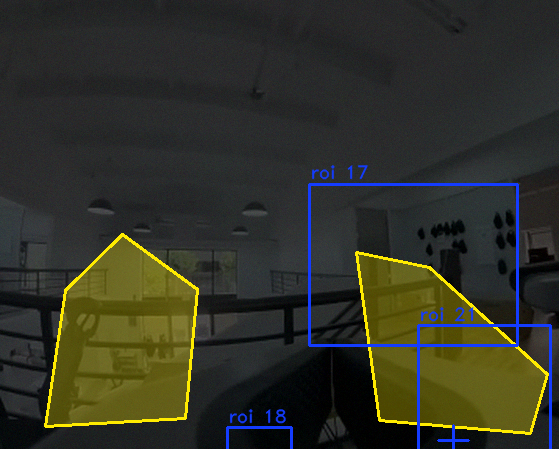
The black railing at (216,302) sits 1.26 m from the camera.
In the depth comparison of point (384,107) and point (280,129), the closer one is point (384,107).
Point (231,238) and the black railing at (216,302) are 5.95 m apart.
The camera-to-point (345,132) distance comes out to 3.74 m.
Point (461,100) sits 1.70 m from the camera.
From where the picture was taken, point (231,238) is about 7.12 m away.
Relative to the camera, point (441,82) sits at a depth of 1.89 m.
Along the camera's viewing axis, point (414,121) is 2.33 m out.
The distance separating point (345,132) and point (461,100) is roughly 2.16 m.
